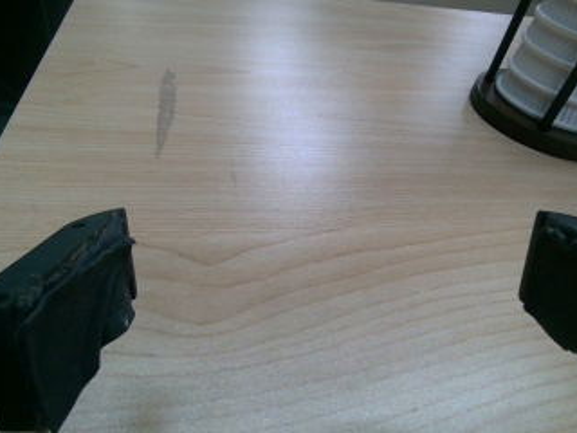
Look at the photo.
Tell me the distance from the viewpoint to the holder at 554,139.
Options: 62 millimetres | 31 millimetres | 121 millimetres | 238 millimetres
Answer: 238 millimetres
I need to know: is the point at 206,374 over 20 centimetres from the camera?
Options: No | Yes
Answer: No
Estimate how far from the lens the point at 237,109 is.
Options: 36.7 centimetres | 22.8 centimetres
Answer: 22.8 centimetres
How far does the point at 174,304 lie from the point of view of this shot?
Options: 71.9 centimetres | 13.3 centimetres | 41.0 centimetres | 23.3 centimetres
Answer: 13.3 centimetres
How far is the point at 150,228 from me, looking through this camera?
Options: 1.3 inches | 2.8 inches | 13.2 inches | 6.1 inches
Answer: 6.1 inches
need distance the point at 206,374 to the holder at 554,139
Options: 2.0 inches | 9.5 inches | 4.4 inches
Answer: 9.5 inches
